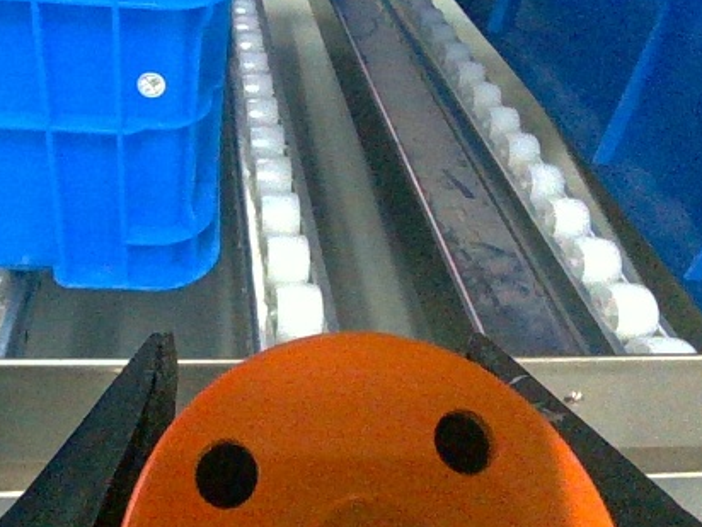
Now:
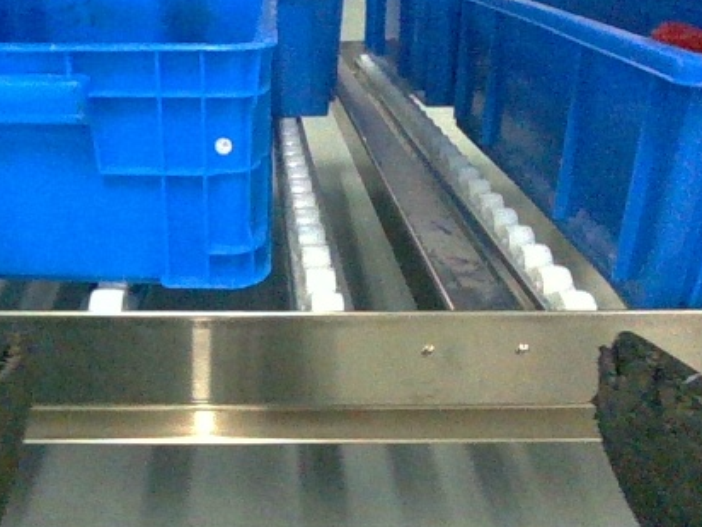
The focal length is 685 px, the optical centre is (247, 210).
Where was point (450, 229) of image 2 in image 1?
[471, 188]
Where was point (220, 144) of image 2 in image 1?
[146, 81]
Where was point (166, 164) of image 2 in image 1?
[53, 112]
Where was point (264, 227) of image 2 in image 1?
[213, 191]
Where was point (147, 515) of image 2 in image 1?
hidden
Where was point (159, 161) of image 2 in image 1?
[41, 106]
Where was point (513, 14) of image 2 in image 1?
out of view
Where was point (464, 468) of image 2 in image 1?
hidden
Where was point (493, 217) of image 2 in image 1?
[506, 144]
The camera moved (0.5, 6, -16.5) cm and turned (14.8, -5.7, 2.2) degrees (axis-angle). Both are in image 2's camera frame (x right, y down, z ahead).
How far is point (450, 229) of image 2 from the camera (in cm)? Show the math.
Same point in image 1: (471, 188)
Lens distortion: small
With the camera's turn undone = (471, 188) rotated by (-14.8, 5.7, -2.2) degrees = (559, 360)
Shift in y = 360 - 229 = 131 px
Pixels from centre = 360 - 210 = 150 px
Depth = (focal length * move down - pixels from centre * move ahead) / shift = (685 * 6 - 150 * (-16.5)) / 131 = (4110 - (-2475)) / 131 = 6585 / 131 = 50.3 cm
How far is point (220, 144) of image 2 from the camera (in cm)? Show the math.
Same point in image 1: (146, 81)
Lens distortion: small
With the camera's turn undone = (146, 81) rotated by (-14.8, 5.7, -2.2) degrees = (215, 263)
Shift in y = 263 - 144 = 119 px
Pixels from centre = 263 - 210 = 53 px
Depth = (focal length * move down - pixels from centre * move ahead) / shift = (685 * 6 - 53 * (-16.5)) / 119 = (4110 - (-874.5)) / 119 = 4984.5 / 119 = 41.9 cm
